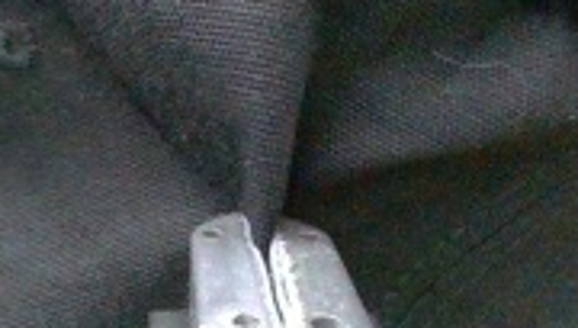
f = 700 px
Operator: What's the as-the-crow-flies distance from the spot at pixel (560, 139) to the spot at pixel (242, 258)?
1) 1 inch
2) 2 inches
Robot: 2) 2 inches
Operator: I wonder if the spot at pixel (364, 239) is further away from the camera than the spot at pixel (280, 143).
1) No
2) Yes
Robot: 2) Yes
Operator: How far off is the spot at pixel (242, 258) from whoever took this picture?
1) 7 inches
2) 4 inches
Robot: 2) 4 inches
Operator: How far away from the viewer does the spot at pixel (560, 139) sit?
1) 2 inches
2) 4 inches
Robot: 2) 4 inches
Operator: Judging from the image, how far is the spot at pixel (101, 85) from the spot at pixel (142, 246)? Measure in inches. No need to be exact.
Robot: 1 inch
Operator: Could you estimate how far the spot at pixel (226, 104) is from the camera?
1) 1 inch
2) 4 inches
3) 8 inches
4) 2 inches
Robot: 2) 4 inches
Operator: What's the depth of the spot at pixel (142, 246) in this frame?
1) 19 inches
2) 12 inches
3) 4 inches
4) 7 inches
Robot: 3) 4 inches
